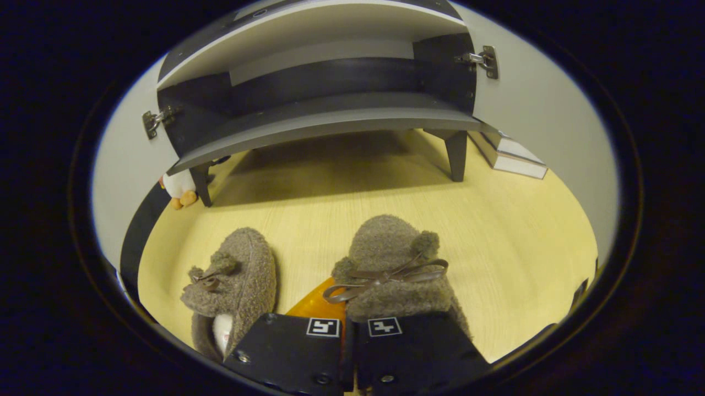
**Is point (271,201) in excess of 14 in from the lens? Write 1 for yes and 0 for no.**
0

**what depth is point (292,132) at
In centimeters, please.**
16.0 cm

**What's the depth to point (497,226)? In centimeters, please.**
18.4 cm

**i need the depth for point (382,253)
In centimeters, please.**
12.6 cm

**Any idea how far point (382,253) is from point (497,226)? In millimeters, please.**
190 mm

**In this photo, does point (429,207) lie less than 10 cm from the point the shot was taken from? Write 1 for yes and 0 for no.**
0

